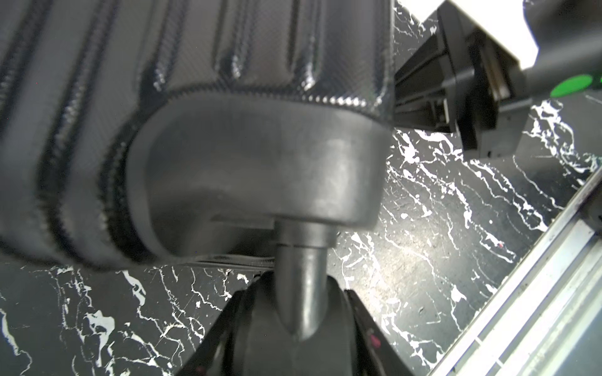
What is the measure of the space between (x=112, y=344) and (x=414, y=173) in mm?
424

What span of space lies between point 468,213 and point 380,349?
0.29m

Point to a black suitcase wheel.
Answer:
(302, 289)

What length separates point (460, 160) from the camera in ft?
0.96

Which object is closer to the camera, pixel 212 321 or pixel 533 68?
pixel 533 68

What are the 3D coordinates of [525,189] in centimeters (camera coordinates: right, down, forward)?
(31.1, 0.7, 28.4)

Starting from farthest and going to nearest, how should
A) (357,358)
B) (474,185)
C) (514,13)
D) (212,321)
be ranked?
(474,185) > (212,321) > (514,13) > (357,358)

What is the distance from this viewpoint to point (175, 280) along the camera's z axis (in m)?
0.26

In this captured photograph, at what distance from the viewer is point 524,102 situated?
0.11 metres

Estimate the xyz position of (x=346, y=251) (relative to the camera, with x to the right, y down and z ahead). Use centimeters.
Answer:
(6.5, 8.0, 26.7)

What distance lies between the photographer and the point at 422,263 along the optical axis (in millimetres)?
265

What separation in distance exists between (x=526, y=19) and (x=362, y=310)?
166 millimetres

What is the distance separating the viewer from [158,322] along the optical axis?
251 mm

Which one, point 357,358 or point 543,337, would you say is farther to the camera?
point 543,337

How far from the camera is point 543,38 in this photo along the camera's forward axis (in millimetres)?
112

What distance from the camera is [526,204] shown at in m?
0.28

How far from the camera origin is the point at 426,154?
0.962 feet

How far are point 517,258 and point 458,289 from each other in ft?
0.29
